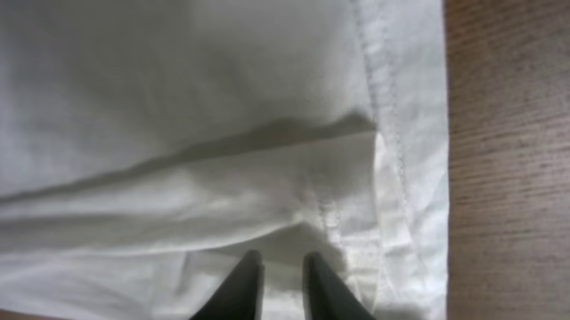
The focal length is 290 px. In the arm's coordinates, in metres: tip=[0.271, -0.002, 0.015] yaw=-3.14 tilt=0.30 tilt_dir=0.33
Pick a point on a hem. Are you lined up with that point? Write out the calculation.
Hem: pixel (329, 204)
Going straight down, the gripper lands at: (301, 213)
Offset right in the picture ≈ 0.011 m
Offset up in the picture ≈ 0.008 m
Picture right, in the arm's axes = (cos(yaw), sin(yaw)) = (cos(-3.14), sin(-3.14)) = (-1.000, -0.002)
Picture up, in the arm's axes = (-sin(yaw), cos(yaw)) = (0.002, -1.000)
Move = offset right × picture right + offset up × picture up = 0.011 × (-1.000, -0.002) + 0.008 × (0.002, -1.000) = (-0.011, -0.008) m
New position = tip + move = (0.271, -0.002) + (-0.011, -0.008) = (0.260, -0.010) m
Distance to move = √((-0.011)² + (-0.008)²) = 0.014 m
Lined up (within 0.02 m)? 0.014 < 0.02, so yes
